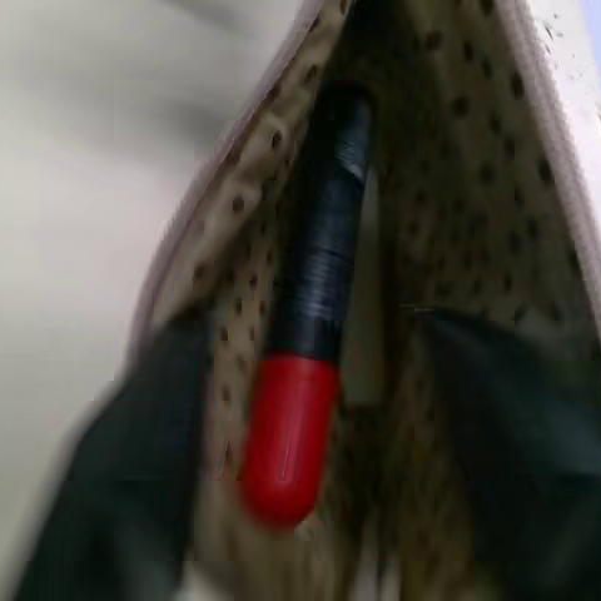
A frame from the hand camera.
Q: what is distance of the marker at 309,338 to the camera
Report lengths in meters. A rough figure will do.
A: ~0.14 meters
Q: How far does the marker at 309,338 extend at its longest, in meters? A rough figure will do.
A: ~0.12 meters
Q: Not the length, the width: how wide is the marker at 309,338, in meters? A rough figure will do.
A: ~0.02 meters
